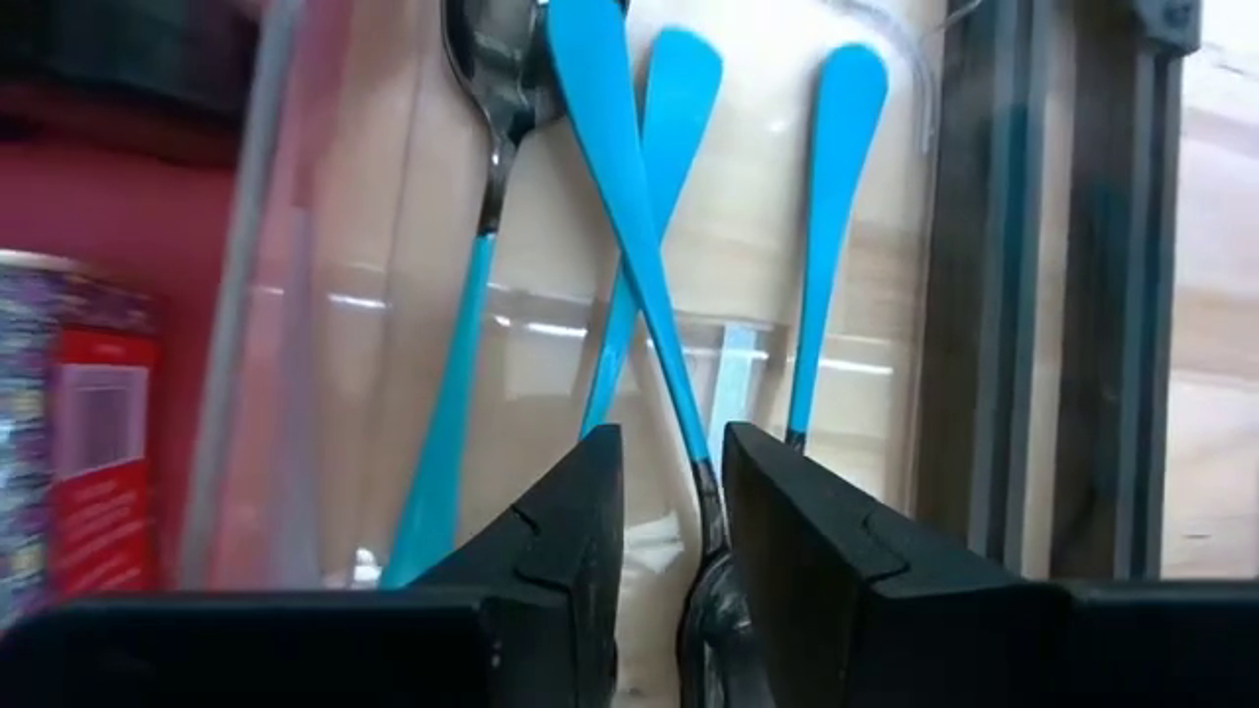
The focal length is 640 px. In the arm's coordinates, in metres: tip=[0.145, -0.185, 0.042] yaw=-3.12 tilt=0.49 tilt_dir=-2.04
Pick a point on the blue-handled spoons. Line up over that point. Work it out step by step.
Blue-handled spoons: pixel (628, 217)
Spot straight below the gripper: (612, 442)
Error right in the picture ≈ 0.001 m
Error up in the picture ≈ 0.054 m
Picture right, in the arm's axes = (cos(yaw), sin(yaw)) = (cos(-3.12), sin(-3.12)) = (-1.000, -0.022)
Picture up, in the arm's axes = (-sin(yaw), cos(yaw)) = (0.022, -1.000)
Move = error right * picture right + error up * picture up = 0.001 * (-1.000, -0.022) + 0.054 * (0.022, -1.000) = (0.000, -0.054) m
New position = tip + move = (0.145, -0.185) + (0.000, -0.054) = (0.145, -0.239) m
Distance to move = sqrt(0.000^2 + (-0.054)^2) = 0.054 m
Lined up to begin with (within 0.02 m)? 0.054 >= 0.02, so no
